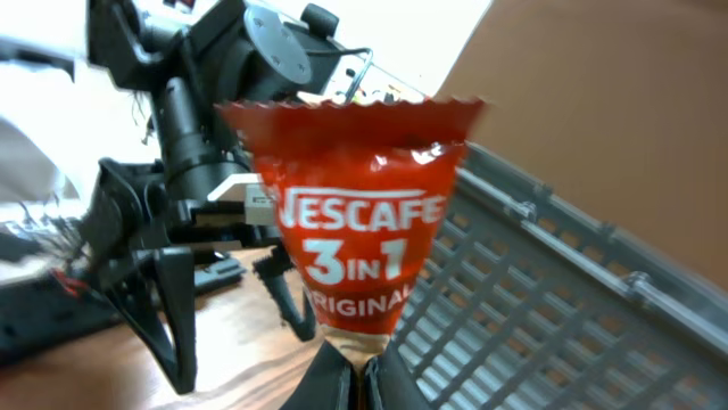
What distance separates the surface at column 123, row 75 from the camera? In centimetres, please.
Maybe 25.3 centimetres.
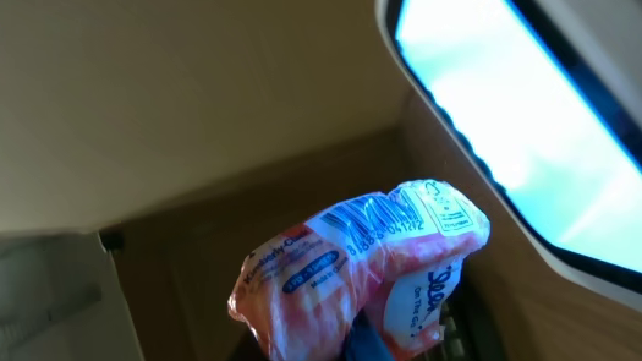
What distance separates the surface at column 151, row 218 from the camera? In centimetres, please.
Maybe 96.3 centimetres.
